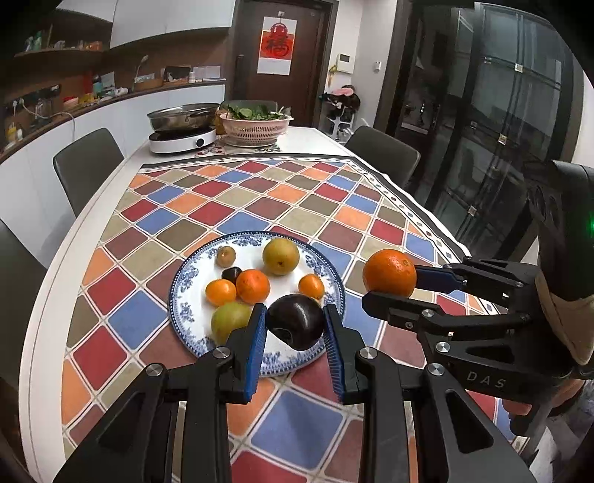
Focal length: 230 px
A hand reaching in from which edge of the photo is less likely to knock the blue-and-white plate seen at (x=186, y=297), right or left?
right
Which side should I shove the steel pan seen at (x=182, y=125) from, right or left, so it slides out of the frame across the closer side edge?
right
